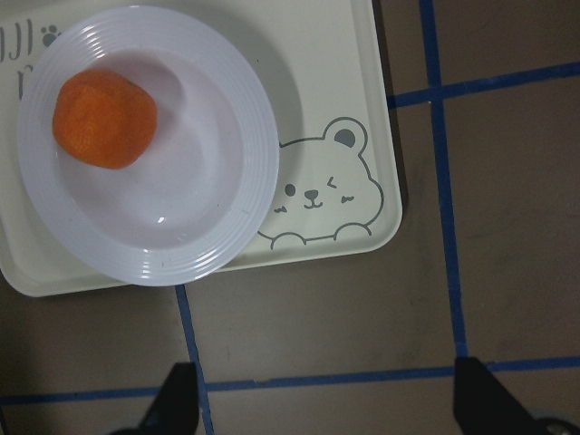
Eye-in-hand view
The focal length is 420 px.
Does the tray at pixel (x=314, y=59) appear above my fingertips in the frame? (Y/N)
Y
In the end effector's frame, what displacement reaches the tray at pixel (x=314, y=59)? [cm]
0.6 centimetres right / 16.3 centimetres up / 19.3 centimetres forward
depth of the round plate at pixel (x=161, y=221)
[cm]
about 38.0 centimetres
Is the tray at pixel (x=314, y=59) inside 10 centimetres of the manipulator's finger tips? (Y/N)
N
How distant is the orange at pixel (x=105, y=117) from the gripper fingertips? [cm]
about 24.5 centimetres
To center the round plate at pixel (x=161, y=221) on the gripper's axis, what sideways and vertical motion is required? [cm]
13.0 centimetres left / 2.9 centimetres up
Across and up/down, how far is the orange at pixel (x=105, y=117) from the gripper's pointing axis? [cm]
14.8 centimetres left / 11.4 centimetres up
